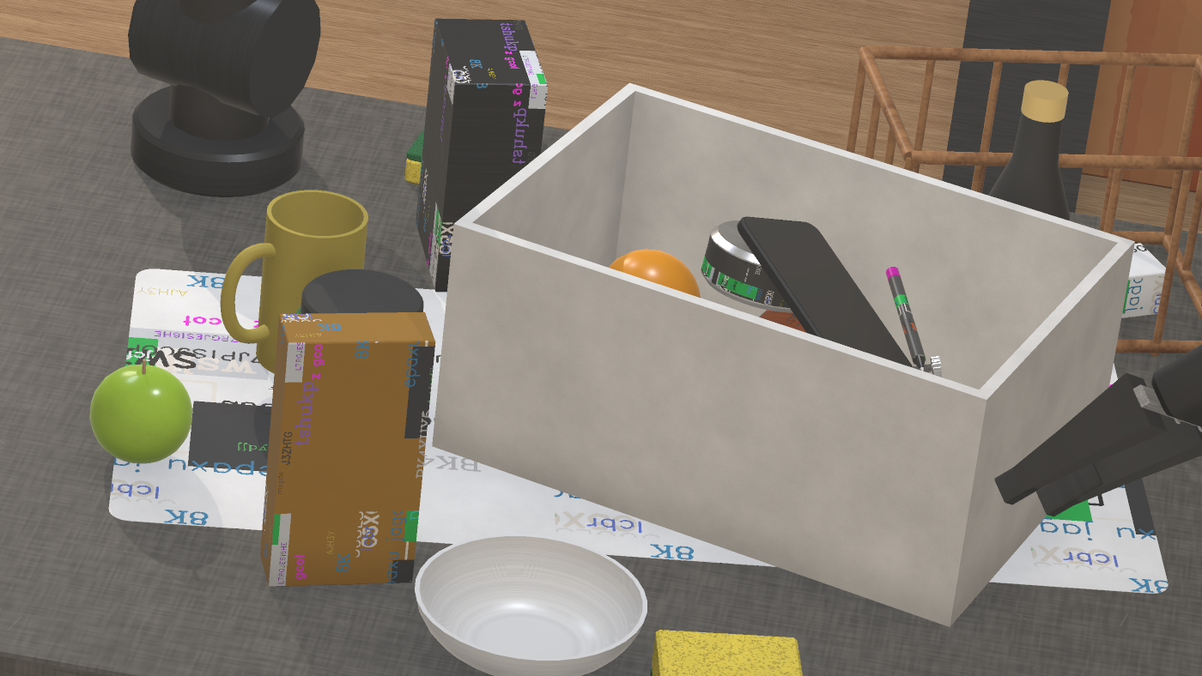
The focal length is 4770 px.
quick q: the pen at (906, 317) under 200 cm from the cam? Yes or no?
No
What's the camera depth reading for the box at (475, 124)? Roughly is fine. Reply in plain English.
The box at (475, 124) sits 333 cm from the camera.
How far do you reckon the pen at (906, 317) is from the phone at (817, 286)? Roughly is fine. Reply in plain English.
A string stretched from the pen at (906, 317) to the phone at (817, 286) would measure 6 cm.
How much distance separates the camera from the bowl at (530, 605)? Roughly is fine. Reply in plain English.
The z-distance from the camera to the bowl at (530, 605) is 303 cm.
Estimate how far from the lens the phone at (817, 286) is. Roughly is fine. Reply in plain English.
The image puts the phone at (817, 286) at a depth of 315 cm.
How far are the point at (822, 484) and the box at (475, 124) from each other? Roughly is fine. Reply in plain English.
Measured in 3D, the distance from the point at (822, 484) to the box at (475, 124) is 42 cm.
